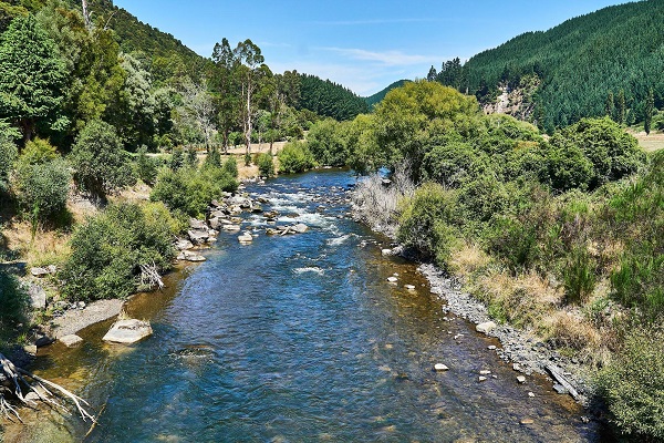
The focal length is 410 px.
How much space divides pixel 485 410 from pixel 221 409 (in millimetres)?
8699

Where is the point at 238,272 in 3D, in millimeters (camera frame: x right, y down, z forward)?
(-6114, 3365, 27078)

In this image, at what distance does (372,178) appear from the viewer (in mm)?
41719

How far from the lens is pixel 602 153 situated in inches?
1033

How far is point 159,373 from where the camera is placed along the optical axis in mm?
15727

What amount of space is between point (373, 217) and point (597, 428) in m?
27.4

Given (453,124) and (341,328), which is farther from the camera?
(453,124)

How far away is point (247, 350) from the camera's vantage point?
17656 mm

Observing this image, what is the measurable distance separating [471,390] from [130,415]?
1153cm

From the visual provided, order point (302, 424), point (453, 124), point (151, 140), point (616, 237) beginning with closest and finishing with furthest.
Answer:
point (302, 424) → point (616, 237) → point (453, 124) → point (151, 140)

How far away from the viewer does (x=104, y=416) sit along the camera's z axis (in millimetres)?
13211

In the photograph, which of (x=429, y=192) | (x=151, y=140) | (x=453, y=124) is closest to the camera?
(x=429, y=192)

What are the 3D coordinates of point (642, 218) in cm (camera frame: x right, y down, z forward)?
(1428, -13, 1905)

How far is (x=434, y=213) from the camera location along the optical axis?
2684 cm

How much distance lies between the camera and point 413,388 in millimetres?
14945

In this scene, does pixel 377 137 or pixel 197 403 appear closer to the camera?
pixel 197 403

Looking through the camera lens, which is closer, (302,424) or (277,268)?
(302,424)

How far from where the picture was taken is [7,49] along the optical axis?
88.4 feet

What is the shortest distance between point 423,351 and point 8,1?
44.2 m

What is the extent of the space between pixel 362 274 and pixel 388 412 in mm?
13589

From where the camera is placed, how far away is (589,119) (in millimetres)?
29531

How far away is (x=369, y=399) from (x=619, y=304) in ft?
34.1

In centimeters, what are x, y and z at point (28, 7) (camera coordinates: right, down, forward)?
(-2783, -1962, 3794)
